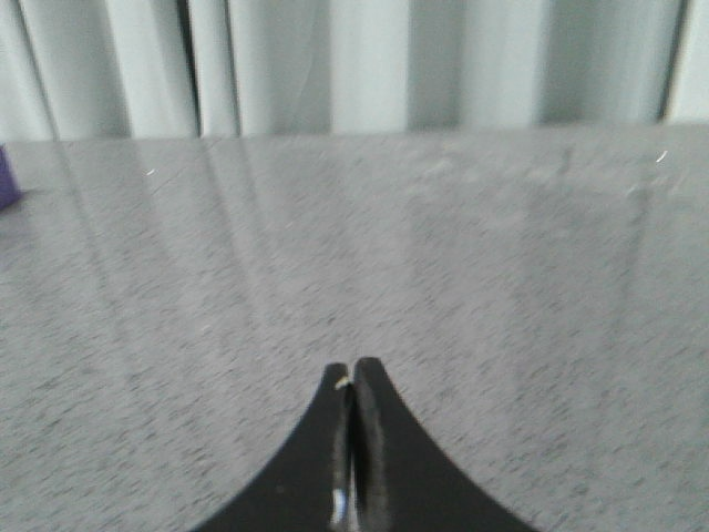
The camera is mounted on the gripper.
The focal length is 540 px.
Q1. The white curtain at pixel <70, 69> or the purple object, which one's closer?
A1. the purple object

